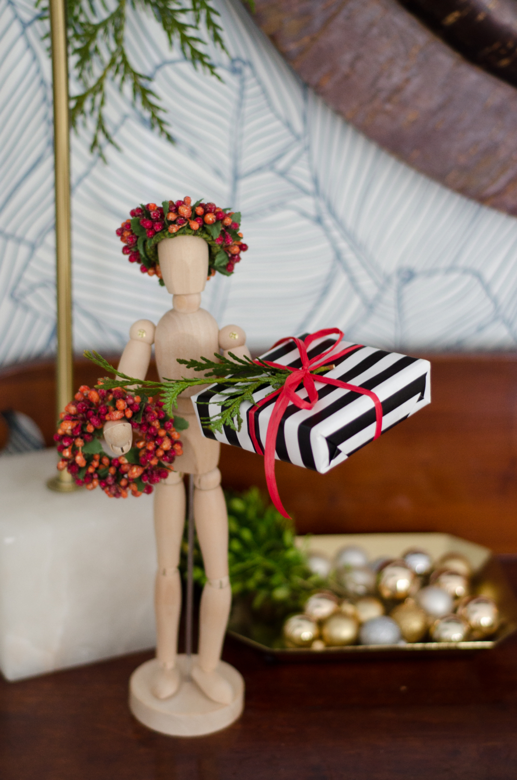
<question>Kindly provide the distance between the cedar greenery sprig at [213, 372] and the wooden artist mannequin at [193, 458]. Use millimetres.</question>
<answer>58 mm</answer>
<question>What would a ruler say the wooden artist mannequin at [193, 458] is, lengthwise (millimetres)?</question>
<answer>289 mm</answer>
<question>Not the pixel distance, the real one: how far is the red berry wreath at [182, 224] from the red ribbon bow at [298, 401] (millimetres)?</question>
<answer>126 mm</answer>
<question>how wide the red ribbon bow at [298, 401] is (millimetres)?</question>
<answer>80 mm</answer>
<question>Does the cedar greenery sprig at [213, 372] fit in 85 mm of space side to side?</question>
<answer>yes</answer>
